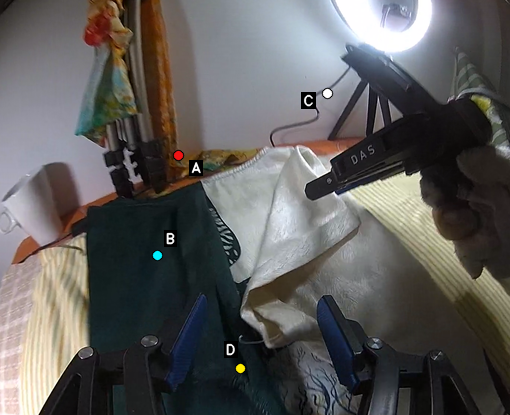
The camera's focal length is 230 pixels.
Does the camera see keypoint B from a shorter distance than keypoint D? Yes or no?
No
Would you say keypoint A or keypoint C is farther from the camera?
Keypoint C
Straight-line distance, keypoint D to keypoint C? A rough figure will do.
Approximately 44 centimetres
